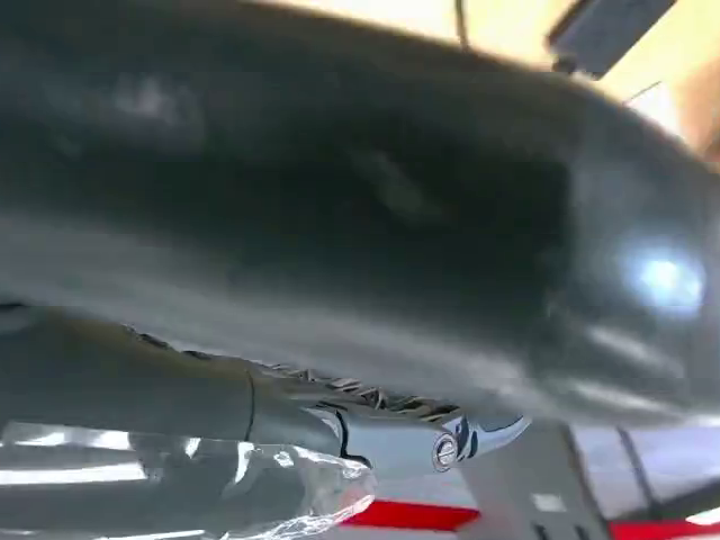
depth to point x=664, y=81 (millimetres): 368
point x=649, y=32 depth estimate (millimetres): 340
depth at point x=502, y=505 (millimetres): 834
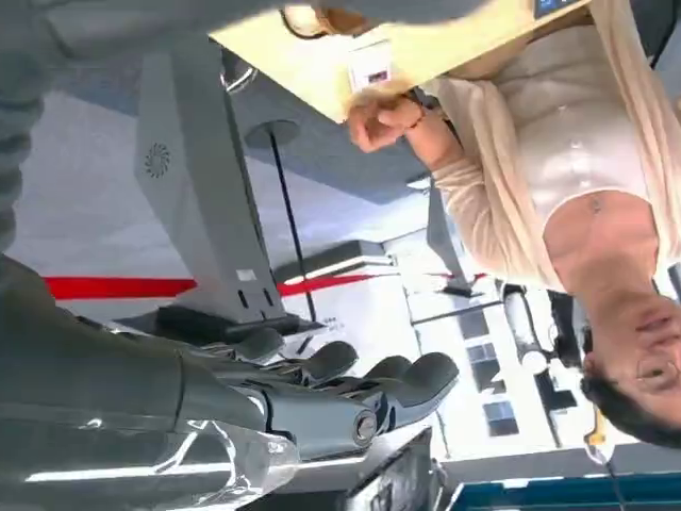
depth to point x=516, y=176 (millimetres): 747
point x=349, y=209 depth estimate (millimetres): 4192
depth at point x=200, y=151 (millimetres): 1200
